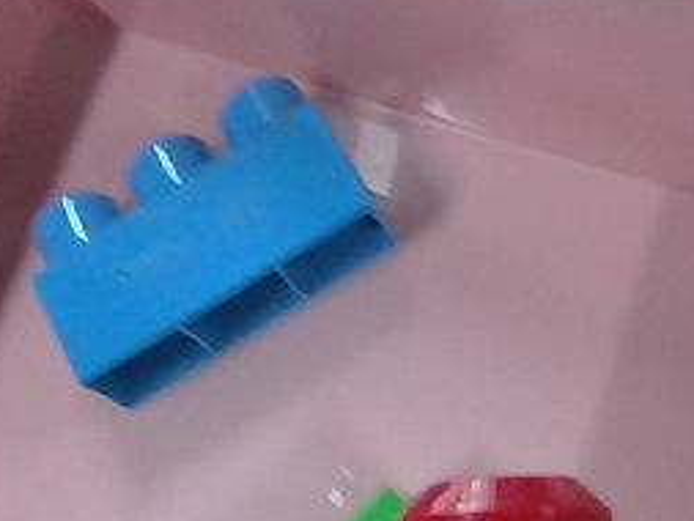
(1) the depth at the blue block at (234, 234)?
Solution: Approx. 0.349 m
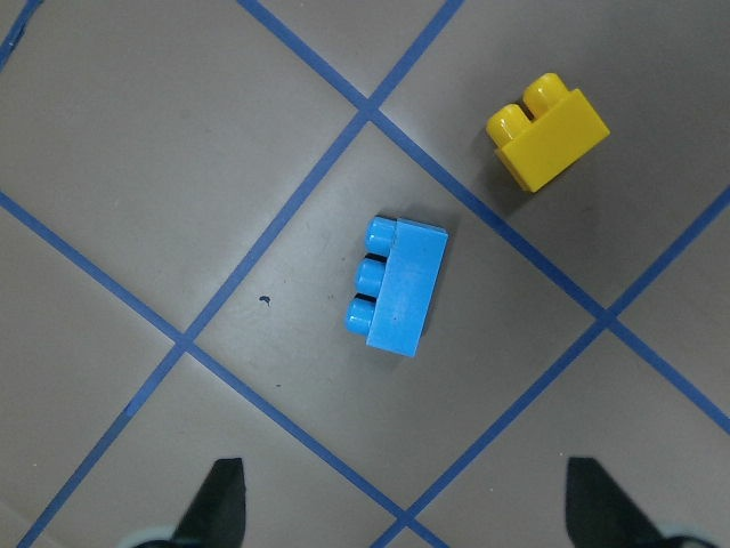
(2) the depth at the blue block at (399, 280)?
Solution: Approx. 0.382 m
